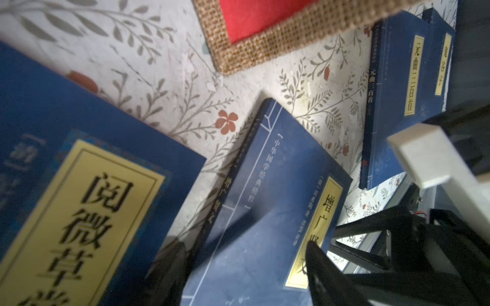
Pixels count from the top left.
### Should a stitched panorama frame go on the left or right edge to reveal more space on the blue book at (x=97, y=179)'s side of the gripper?
left

### Once the photo is flipped left to right, which side of the frame holds the blue book, left or right?
right

